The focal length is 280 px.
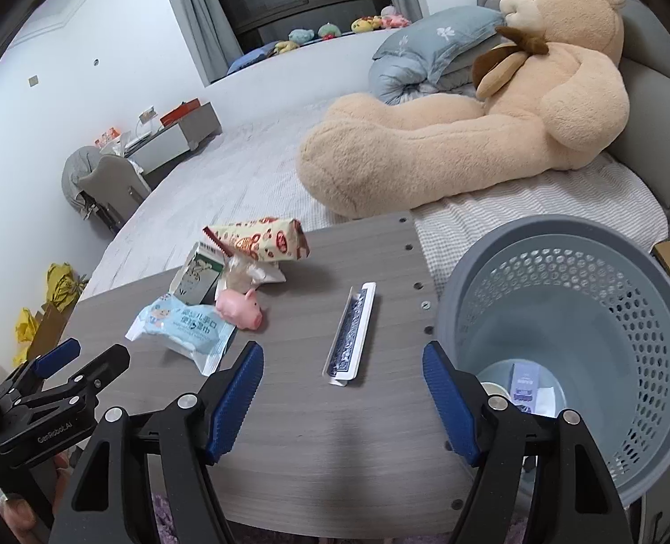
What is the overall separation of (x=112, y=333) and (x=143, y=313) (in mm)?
185

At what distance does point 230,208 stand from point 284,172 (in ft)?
0.61

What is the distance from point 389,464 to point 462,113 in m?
0.75

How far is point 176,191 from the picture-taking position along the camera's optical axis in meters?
0.99

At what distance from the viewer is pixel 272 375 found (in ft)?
0.70

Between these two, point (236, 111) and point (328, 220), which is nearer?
point (328, 220)

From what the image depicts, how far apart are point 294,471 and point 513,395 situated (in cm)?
30.7

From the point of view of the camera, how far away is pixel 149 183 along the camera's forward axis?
141.1cm

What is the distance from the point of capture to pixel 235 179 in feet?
2.77

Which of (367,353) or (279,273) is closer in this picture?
(367,353)

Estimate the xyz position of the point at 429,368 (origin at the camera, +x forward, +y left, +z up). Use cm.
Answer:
(10.7, -4.0, -4.1)

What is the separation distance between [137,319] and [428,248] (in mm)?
406

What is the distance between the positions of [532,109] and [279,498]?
74.0cm

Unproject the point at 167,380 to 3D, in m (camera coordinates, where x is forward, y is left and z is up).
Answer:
(0.236, 0.180, -0.113)

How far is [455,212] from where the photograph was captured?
0.44 m

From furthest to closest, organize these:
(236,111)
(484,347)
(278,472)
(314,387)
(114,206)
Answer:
(236,111) → (114,206) → (484,347) → (314,387) → (278,472)

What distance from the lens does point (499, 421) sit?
0.06 meters

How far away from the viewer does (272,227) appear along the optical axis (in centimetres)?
23.3

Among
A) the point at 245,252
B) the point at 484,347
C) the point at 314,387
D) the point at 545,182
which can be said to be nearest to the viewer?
the point at 314,387

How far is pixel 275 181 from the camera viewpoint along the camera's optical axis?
72.4cm

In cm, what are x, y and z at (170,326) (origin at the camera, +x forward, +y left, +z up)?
(22.4, 15.7, -5.0)

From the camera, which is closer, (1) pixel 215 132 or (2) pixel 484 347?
(2) pixel 484 347

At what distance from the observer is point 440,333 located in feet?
0.56
